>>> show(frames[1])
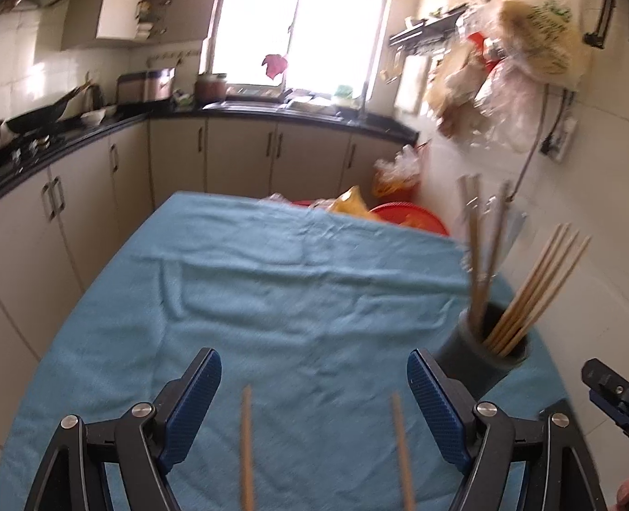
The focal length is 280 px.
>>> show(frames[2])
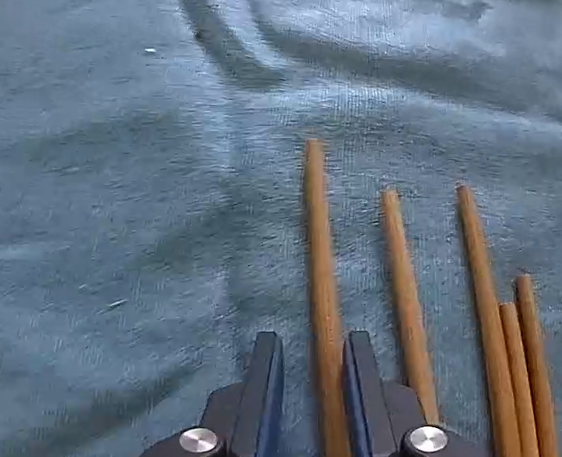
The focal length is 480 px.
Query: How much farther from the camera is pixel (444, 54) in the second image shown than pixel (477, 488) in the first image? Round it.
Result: 14 cm
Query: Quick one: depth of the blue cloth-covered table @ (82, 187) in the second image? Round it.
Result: 15 cm
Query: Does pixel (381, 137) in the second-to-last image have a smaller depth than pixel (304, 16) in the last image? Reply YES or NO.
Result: NO
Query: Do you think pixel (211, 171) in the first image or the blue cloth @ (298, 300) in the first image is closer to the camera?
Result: the blue cloth @ (298, 300) in the first image
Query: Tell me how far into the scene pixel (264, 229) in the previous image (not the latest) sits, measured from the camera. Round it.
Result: 46 cm
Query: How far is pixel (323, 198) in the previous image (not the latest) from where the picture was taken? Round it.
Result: 151 cm
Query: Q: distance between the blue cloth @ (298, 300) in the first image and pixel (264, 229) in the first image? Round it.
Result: 17 cm
